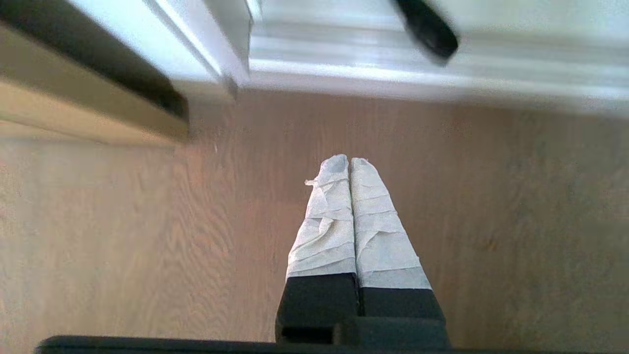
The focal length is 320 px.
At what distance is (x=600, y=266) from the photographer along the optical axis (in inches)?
23.44

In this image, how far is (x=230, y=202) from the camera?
59.5 centimetres

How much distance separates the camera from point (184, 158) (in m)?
0.599

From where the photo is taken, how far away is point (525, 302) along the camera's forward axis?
1.936 feet

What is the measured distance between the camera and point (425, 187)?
59.7 cm

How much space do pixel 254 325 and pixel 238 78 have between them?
0.447m

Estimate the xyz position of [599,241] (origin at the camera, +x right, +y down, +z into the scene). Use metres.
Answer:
(0.534, 0.112, 0.597)

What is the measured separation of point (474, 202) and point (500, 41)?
0.931 feet

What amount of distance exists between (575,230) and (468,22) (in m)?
0.433

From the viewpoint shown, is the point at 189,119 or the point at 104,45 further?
the point at 189,119

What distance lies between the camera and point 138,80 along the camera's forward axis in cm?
53.6

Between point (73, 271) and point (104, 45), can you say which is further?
point (73, 271)

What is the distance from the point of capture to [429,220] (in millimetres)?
595

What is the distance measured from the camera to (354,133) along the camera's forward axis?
1.970 ft

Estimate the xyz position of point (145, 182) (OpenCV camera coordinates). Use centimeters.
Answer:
(-32.0, 0.1, 59.7)

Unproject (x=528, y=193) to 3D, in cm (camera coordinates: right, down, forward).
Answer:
(40.2, 2.3, 59.9)

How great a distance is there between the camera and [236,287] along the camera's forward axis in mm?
589

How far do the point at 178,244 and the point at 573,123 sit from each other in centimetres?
78.0

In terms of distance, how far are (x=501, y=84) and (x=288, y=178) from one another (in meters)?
0.403

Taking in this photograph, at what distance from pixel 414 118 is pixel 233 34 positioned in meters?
0.351

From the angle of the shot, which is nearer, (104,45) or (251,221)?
(104,45)
